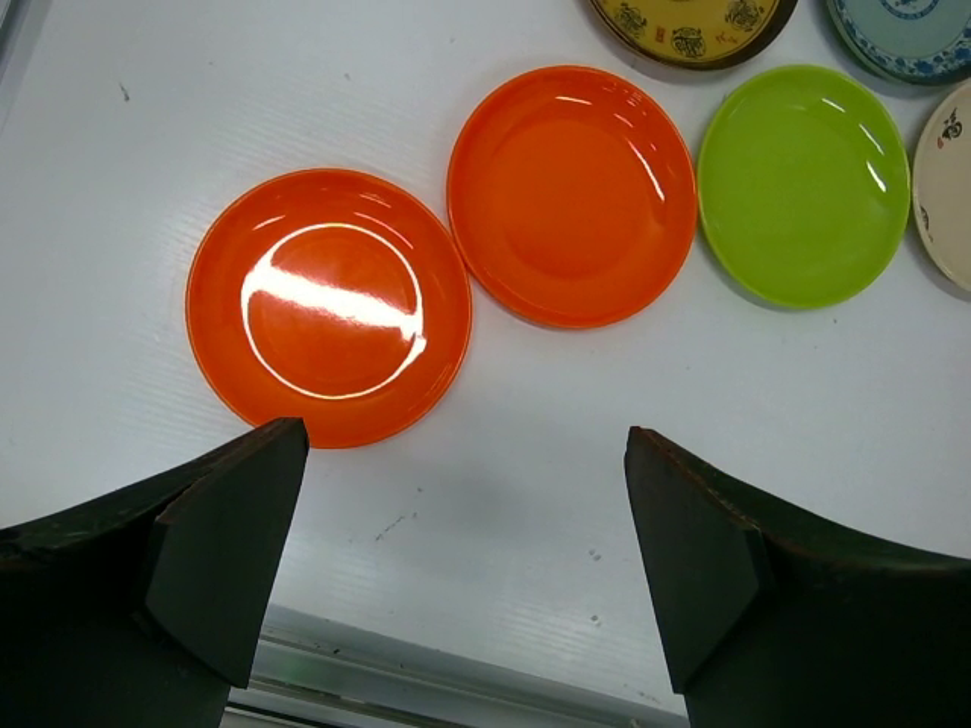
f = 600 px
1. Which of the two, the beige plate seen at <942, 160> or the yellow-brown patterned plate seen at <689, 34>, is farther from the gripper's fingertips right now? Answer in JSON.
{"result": "beige plate"}
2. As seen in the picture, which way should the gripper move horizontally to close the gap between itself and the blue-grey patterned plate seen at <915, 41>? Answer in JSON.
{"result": "right"}
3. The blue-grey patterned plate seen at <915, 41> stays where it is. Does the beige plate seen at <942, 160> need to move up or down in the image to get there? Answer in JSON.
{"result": "up"}
